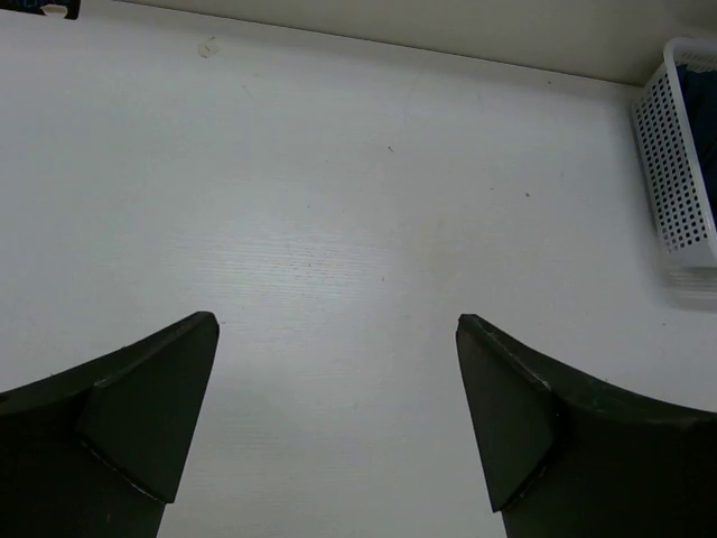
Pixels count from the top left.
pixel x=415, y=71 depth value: 619 mm
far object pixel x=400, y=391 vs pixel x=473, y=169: Pixel x=473, y=169
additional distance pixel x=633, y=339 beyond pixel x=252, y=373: 122 mm
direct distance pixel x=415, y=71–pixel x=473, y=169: 164 mm
